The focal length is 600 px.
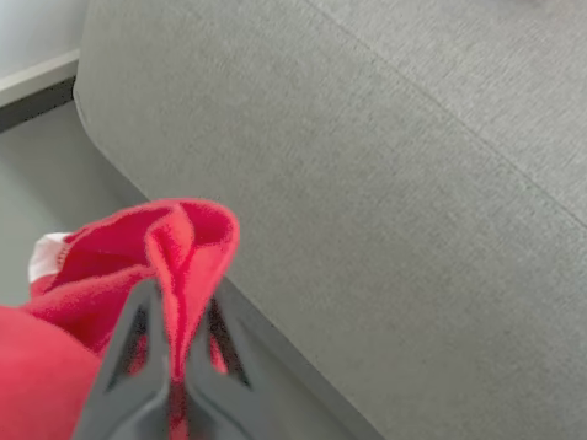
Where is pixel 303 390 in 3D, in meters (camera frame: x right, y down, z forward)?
(0.009, 0.171, 0.609)

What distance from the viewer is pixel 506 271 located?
384 mm

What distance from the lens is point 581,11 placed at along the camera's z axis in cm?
44.6

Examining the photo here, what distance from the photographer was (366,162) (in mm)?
401

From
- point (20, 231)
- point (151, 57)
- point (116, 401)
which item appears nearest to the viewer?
point (116, 401)

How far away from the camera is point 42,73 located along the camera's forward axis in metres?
0.63

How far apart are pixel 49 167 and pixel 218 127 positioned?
0.29 meters

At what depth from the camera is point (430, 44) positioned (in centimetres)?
40.1

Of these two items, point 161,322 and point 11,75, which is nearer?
point 161,322

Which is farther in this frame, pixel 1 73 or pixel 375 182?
pixel 1 73

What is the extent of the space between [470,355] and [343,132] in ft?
0.54

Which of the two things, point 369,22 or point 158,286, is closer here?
point 158,286

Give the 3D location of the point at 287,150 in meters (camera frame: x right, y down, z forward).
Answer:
(-0.005, -0.047, 0.422)

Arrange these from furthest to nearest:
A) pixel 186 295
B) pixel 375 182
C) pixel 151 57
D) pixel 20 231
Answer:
pixel 20 231, pixel 151 57, pixel 375 182, pixel 186 295

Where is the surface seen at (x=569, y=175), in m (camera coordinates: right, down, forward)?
(0.154, -0.025, 0.382)

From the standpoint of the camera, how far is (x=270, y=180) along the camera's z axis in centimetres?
43.9

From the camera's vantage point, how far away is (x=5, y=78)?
597mm

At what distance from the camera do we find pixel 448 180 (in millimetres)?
387

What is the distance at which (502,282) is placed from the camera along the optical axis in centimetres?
38.6

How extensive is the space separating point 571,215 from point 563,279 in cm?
3.7

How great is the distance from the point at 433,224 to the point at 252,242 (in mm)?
143

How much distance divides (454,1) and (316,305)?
22.7cm

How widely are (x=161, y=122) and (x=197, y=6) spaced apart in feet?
0.32
